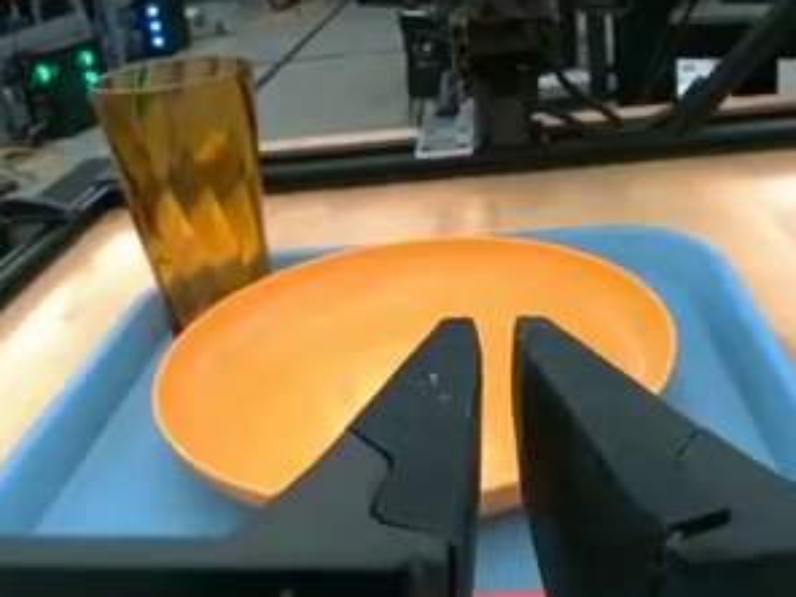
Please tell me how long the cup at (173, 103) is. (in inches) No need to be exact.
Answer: About 6 inches
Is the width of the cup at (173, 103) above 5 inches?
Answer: No
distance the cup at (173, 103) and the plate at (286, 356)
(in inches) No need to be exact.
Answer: About 6 inches
